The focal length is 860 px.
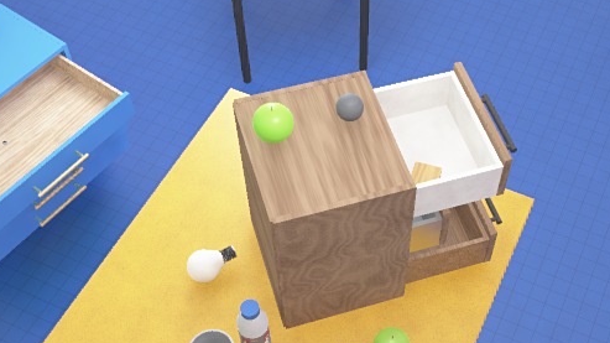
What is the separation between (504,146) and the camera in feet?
4.232

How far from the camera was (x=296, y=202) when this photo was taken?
1227mm

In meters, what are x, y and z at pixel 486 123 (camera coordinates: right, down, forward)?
(0.283, -0.076, 1.319)

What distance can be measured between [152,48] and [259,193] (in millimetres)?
1758

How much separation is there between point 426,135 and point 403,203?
20.5 cm

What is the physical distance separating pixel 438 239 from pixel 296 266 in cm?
25.5

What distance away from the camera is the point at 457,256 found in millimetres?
1473

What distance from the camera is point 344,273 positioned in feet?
4.497

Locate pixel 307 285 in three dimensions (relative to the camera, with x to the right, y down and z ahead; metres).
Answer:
(0.004, 0.182, 1.368)

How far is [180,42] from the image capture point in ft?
9.619

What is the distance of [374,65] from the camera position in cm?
284.4

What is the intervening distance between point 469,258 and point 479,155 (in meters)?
0.223

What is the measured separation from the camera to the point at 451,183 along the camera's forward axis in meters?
1.285

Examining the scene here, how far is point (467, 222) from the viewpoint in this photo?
1.533 m
